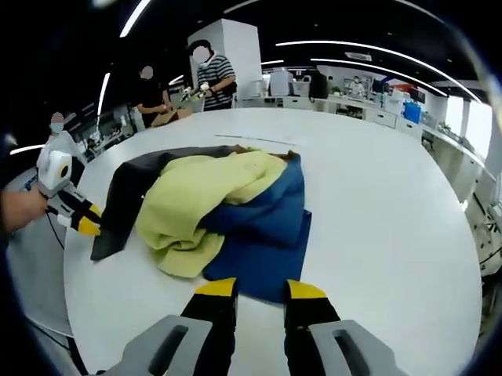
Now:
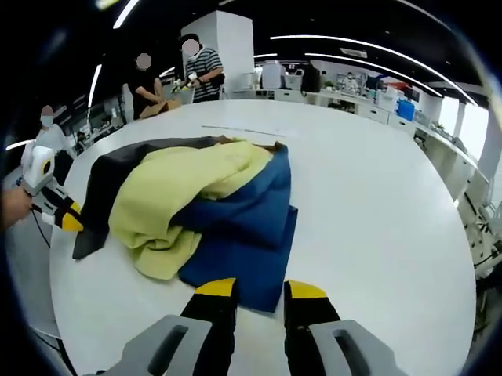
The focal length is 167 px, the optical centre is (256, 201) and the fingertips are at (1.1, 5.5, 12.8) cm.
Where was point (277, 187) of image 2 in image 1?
[292, 193]
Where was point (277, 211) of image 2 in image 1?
[292, 215]
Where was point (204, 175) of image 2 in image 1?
[226, 183]
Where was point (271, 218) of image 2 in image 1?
[287, 222]
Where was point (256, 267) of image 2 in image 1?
[275, 265]
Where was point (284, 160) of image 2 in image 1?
[297, 168]
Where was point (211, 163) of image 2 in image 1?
[231, 171]
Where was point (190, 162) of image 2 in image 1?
[212, 170]
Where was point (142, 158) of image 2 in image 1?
[164, 166]
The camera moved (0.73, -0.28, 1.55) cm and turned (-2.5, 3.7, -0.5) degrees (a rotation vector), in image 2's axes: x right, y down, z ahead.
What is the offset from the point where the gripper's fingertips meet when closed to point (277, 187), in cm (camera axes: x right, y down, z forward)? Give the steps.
Same point in image 1: (292, 193)
Lens distortion: small
Corrected for the turn = (292, 193) rotated by (2.5, -3.7, 0.5) degrees = (281, 186)
Shift in x = 281 - 277 = 4 px, too small to triangulate
Depth ≈ 17.7 cm
Right of the camera = (x - centre x) * depth / focal length = (277 - 256) * 17.7 / 167 = 2.2 cm
Down from the camera = (y - centre y) * depth / focal length = (187 - 201) * 17.7 / 167 = -1.5 cm
From the fingertips = (right, down, depth) - fingertips = (2.2, -1.5, 17.7) - (1.1, 5.5, 12.8) = (1.1, -7.0, 4.9) cm
Between the fingers? no
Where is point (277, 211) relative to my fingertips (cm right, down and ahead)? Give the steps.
Same point in image 1: (292, 215)
Lens distortion: small
Corrected for the turn = (292, 215) rotated by (2.5, -3.7, 0.5) degrees = (281, 208)
Shift in x = 281 - 277 = 4 px, too small to triangulate
Depth ≈ 15.2 cm
Right of the camera = (x - centre x) * depth / focal length = (277 - 256) * 15.2 / 167 = 1.9 cm
Down from the camera = (y - centre y) * depth / focal length = (211 - 201) * 15.2 / 167 = 0.9 cm
From the fingertips = (right, down, depth) - fingertips = (1.9, 0.9, 15.2) - (1.1, 5.5, 12.8) = (0.8, -4.6, 2.4) cm
Between the fingers? no
